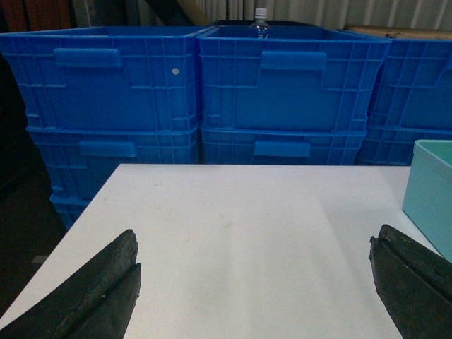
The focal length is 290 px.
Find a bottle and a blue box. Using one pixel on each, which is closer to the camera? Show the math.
Bottle: at (259, 28), depth ≈ 75.0 cm
Blue box: at (305, 79), depth ≈ 48.6 cm
Comparison: 48.6 < 75.0
Closer: blue box
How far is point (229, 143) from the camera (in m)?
0.55
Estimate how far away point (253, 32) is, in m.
0.76
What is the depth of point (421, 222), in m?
0.37
